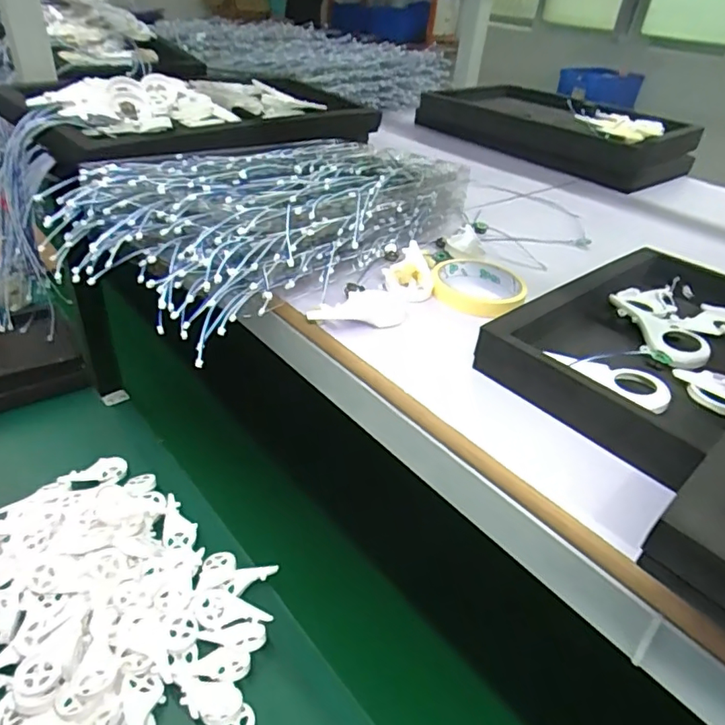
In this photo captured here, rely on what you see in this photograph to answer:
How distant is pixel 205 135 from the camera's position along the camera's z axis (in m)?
0.636

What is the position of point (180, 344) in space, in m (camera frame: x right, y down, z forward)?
(-0.427, -0.042, 1.258)

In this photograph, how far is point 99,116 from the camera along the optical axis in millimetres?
601

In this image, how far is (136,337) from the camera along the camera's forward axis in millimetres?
1276

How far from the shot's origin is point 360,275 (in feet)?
1.704

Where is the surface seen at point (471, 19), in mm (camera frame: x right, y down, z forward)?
(250, -785, 1225)

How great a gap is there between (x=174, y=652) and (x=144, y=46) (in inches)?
37.16

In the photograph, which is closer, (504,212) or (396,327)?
(396,327)

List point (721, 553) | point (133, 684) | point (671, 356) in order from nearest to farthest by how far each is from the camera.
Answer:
point (721, 553) → point (671, 356) → point (133, 684)

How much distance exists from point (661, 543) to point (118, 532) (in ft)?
2.264

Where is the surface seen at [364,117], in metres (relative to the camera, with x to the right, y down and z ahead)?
(0.004, -0.390, 0.853)

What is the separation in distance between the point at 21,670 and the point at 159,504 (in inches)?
10.27

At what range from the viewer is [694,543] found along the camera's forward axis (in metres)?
0.214

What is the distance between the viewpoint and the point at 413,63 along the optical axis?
1.197 metres

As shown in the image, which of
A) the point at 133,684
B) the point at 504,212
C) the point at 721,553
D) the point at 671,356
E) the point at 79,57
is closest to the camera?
the point at 721,553

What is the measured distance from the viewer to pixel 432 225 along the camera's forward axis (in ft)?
2.040

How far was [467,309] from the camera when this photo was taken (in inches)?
19.72

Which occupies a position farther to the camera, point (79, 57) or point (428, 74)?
point (428, 74)

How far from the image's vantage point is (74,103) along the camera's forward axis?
0.600 meters

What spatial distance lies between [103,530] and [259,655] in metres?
0.268

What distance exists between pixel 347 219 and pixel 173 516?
54.1cm

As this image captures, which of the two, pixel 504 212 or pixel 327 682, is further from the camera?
pixel 504 212

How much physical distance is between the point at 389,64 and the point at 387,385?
98.9 centimetres
